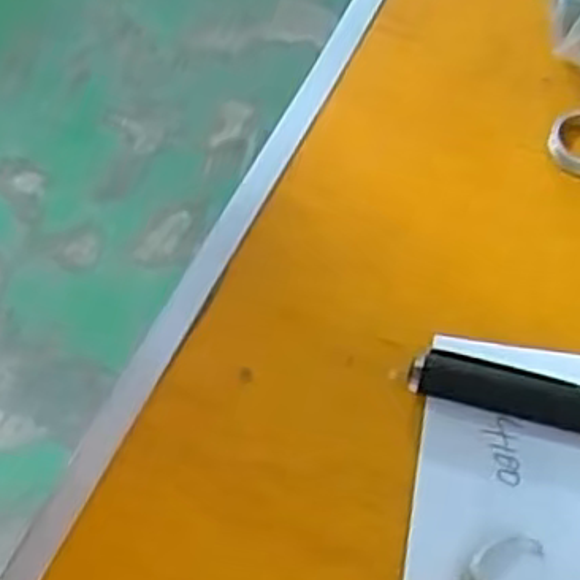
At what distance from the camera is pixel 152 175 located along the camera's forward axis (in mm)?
1207

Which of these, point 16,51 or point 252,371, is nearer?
point 252,371

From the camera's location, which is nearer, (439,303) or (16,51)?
(439,303)

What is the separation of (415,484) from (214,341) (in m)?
0.071

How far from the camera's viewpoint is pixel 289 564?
26.1 centimetres

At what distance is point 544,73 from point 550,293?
80mm

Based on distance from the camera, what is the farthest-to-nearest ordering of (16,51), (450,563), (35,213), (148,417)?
(16,51) > (35,213) > (148,417) > (450,563)

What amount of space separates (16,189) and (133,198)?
146 millimetres

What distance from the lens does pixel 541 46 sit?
338mm

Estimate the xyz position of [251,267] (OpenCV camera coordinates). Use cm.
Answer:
(-1.1, -0.7, 30.8)

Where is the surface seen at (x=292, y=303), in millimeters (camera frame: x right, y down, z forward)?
(1, 4, 302)

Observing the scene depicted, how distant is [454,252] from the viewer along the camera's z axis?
0.305m

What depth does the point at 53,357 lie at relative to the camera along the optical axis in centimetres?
108.0

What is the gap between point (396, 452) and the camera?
0.273 meters

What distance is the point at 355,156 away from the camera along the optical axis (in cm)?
33.2

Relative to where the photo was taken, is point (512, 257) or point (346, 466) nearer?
point (346, 466)

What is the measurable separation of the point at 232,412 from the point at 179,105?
3.366 feet

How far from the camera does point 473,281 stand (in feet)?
0.977

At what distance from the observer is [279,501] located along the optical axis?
27.0 cm

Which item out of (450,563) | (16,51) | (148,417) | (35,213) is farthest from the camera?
(16,51)

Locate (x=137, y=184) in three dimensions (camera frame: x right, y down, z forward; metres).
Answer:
(-0.175, -0.120, 1.206)

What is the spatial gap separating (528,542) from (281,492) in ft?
0.217

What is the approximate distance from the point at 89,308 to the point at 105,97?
325mm
